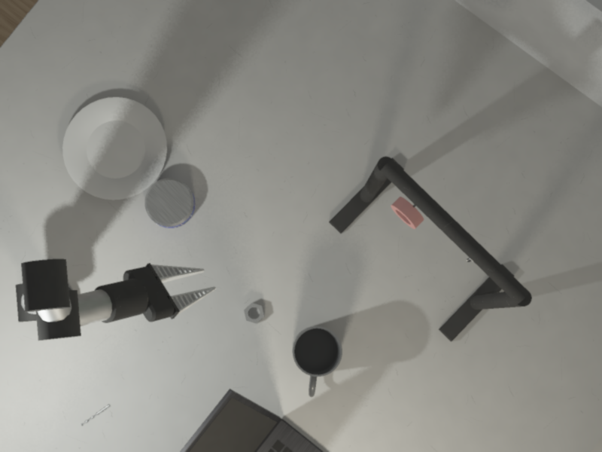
depth of the mug near <317, 353>: 1.64 metres
Euclidean distance the nut near <247, 309> to the mug near <317, 353>: 0.14 metres
the plate near <114, 148> depth (from camera): 1.67 metres
camera range to the nut near <247, 309>: 1.63 metres
Euclidean the plate near <114, 148>–the can near <169, 203>: 0.15 metres
pixel <582, 157> depth estimate: 1.69 metres
depth of the can near <169, 203>: 1.63 metres
